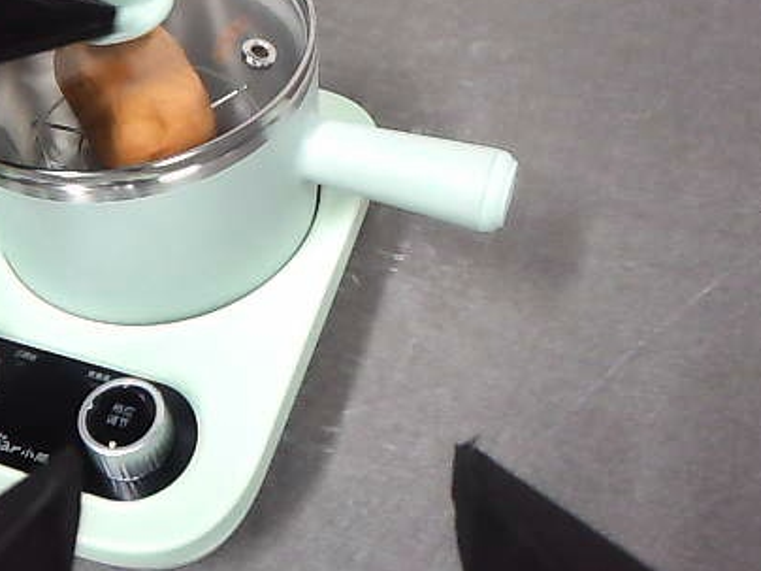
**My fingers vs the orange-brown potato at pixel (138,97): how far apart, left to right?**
Left 1.9 inches

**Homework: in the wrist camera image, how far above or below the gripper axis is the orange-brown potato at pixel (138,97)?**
Up 0.6 inches

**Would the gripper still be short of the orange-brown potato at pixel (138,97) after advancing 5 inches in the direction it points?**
Yep

